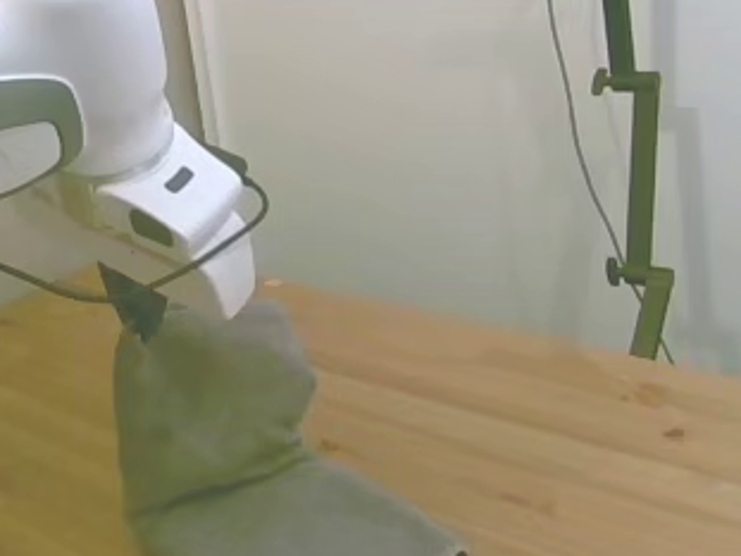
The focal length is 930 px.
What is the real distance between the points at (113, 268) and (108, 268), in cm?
0.6
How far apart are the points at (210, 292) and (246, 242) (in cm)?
4.0
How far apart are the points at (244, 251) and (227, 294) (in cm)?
3.0
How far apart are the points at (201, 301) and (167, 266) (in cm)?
3.3
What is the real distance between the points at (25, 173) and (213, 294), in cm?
15.9
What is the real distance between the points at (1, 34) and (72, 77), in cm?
4.5
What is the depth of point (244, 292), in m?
0.63
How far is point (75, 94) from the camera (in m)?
0.52
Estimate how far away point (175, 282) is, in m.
0.64
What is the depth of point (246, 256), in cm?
62.3
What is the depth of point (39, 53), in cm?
50.2
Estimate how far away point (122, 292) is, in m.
0.71
